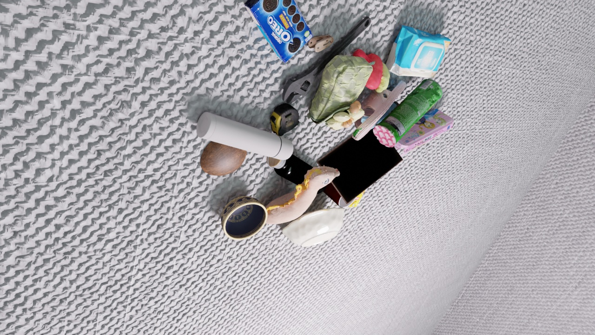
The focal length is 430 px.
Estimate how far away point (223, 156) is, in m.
0.917
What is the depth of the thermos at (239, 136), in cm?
89.8
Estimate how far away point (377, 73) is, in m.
1.002
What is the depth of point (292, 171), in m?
1.036
